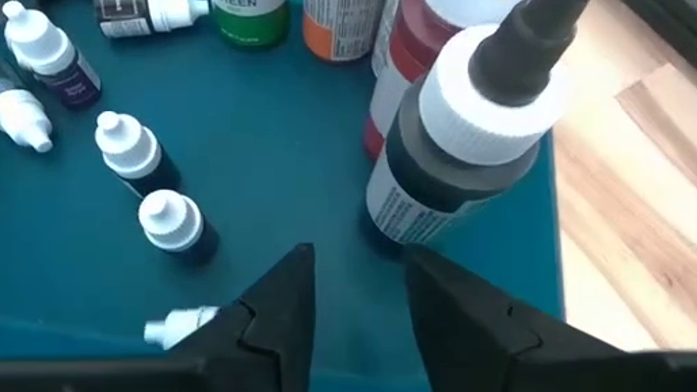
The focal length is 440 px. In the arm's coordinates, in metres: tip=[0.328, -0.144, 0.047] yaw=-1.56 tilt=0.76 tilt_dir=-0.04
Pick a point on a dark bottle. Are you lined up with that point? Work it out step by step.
Dark bottle: at (467, 141)
Where the gripper would land if lowered straight down: (339, 298)
Gap right in the image ≈ 0.018 m
Gap up in the image ≈ 0.018 m
Image right, in the arm's axes = (cos(yaw), sin(yaw)) = (cos(-1.56), sin(-1.56)) = (0.011, -1.000)
Image up, in the arm's axes = (-sin(yaw), cos(yaw)) = (1.000, 0.011)
Move = gap right * image right + gap up * image up = 0.018 * (0.011, -1.000) + 0.018 * (1.000, 0.011) = (0.018, -0.018) m
Target = tip + move = (0.328, -0.144) + (0.018, -0.018) = (0.346, -0.162) m
Distance to move = sqrt(0.018^2 + (-0.018)^2) = 0.025 m
Lined up (within 0.02 m)? 0.025 >= 0.02, so no
